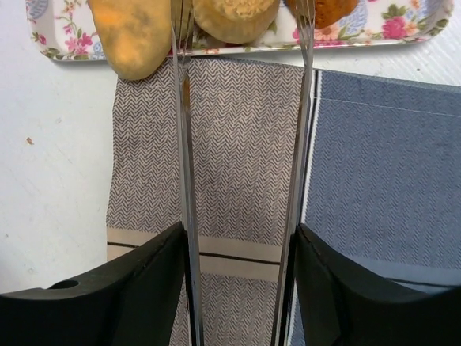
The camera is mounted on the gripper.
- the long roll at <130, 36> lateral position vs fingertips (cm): left 7.0
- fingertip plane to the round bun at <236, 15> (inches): 4.8
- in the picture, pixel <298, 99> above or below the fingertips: above
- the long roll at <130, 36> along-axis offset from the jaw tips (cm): 11.2
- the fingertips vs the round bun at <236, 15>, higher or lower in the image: lower
